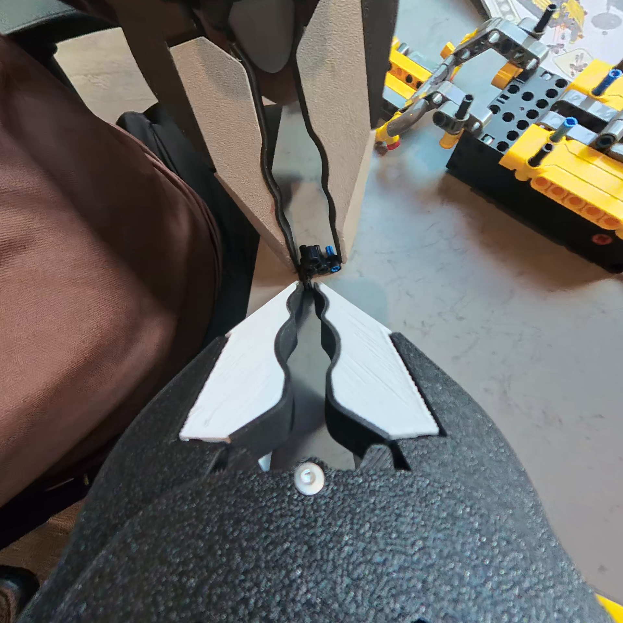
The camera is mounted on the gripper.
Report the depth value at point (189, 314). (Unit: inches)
9.7 inches.
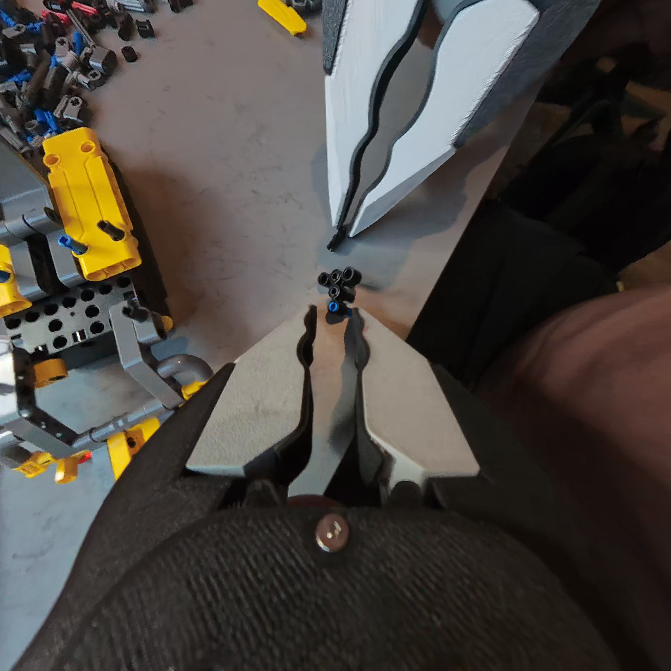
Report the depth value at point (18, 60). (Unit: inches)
6.7 inches.
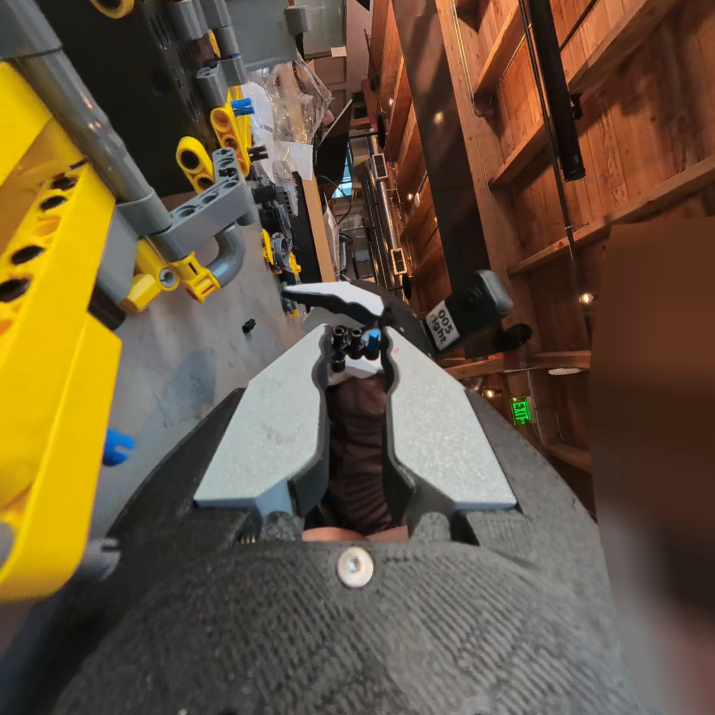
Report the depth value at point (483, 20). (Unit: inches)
160.2 inches.
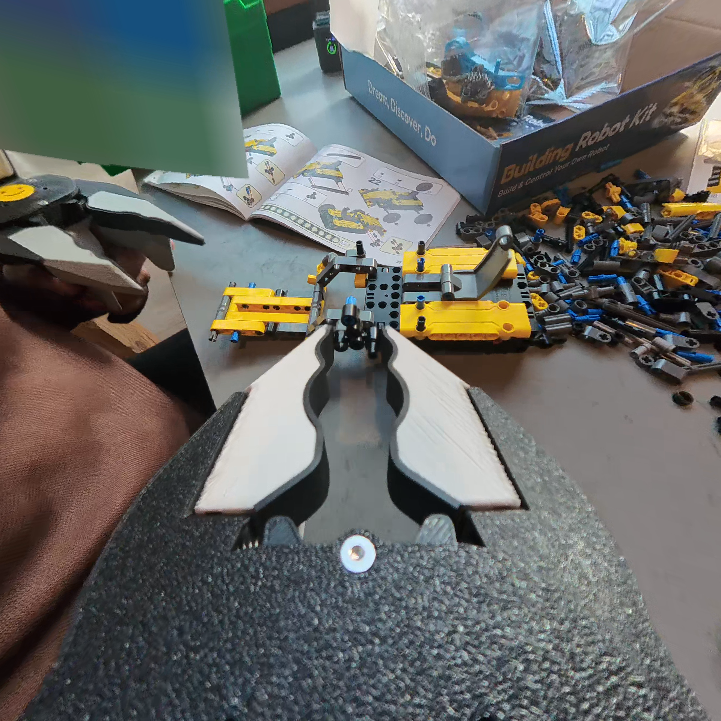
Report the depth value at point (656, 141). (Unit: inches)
10.8 inches.
